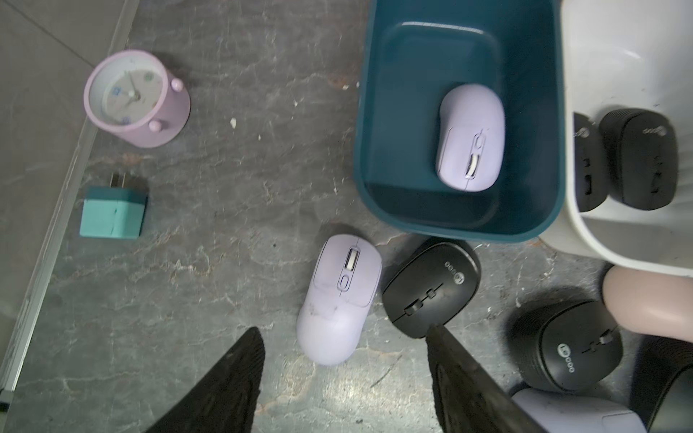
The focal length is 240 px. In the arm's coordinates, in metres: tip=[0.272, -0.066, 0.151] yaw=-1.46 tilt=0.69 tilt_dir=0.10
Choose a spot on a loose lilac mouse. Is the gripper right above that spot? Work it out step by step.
Loose lilac mouse: pixel (339, 299)
Where the gripper would land: (345, 302)
Gap right in the picture: about -0.005 m
Gap up in the picture: about 0.003 m
Picture right, in the arm's axes = (cos(yaw), sin(yaw)) = (cos(-1.46), sin(-1.46)) = (0.111, -0.994)
Picture up, in the arm's axes = (-sin(yaw), cos(yaw)) = (0.994, 0.111)
Move = gap right * picture right + gap up * picture up = -0.005 * (0.111, -0.994) + 0.003 * (0.994, 0.111) = (0.002, 0.005) m
Target = tip + move = (0.272, -0.066) + (0.002, 0.005) = (0.274, -0.061) m
Length of the move = sqrt(0.002^2 + 0.005^2) = 0.005 m
Lined up (within 0.02 m)? 0.005 < 0.02, so yes
